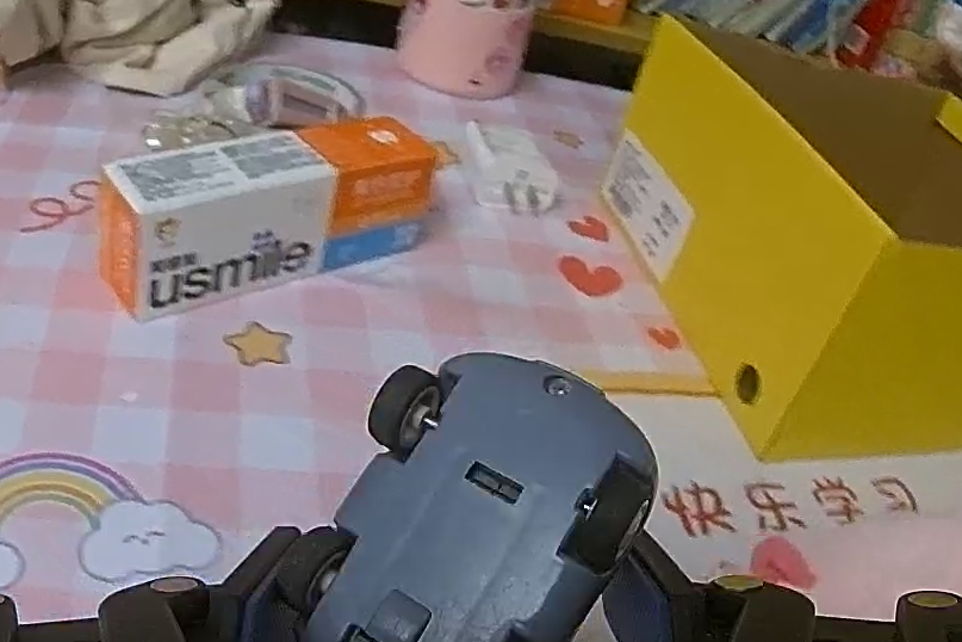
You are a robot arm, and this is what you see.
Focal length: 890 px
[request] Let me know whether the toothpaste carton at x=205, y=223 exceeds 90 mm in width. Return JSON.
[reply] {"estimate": false}
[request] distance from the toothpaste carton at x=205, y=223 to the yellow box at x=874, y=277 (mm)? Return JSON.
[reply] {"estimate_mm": 257}
